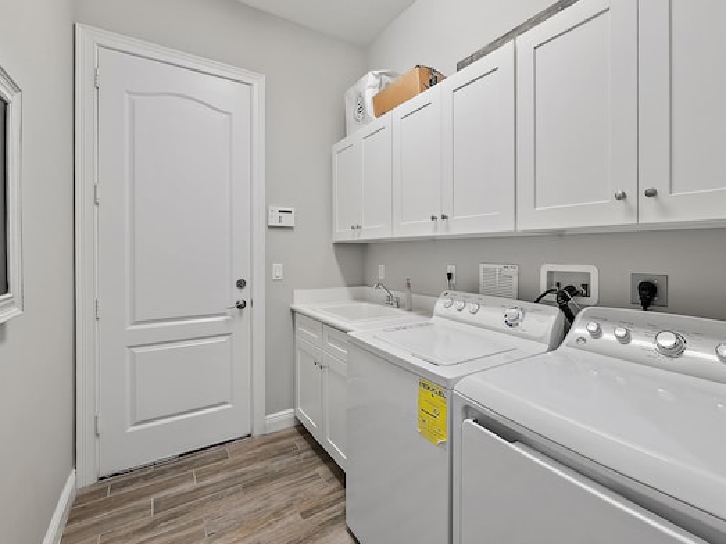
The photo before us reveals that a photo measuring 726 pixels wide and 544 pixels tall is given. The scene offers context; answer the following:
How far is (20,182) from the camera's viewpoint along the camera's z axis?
1.20 meters

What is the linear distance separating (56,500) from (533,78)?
8.58 feet

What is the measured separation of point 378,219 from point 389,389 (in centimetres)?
113

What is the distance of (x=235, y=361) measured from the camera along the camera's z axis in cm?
241

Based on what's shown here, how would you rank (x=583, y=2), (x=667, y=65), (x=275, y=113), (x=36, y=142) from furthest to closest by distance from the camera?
1. (x=275, y=113)
2. (x=36, y=142)
3. (x=583, y=2)
4. (x=667, y=65)

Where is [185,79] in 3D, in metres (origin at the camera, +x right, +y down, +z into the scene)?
(-1.07, -1.18, 2.21)

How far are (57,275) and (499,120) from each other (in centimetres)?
205

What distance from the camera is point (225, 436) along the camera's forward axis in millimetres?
2392

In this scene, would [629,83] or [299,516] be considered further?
[299,516]

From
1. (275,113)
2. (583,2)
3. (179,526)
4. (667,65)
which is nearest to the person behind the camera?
(667,65)

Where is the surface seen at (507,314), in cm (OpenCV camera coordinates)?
(60, 17, 140)

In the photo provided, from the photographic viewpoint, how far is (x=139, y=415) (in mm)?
2178

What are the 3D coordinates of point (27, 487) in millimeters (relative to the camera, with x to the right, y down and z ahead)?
(-1116, 721, 1296)

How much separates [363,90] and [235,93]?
84 centimetres

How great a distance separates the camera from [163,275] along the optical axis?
220 cm

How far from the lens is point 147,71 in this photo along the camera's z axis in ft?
6.97

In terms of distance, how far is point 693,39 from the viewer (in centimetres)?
81

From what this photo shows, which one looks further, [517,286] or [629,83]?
[517,286]

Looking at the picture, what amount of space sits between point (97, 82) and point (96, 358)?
1.52m

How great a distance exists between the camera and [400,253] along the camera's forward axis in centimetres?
246

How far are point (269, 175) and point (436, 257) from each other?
1298 mm

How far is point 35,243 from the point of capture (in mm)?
1395

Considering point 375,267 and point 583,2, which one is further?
point 375,267
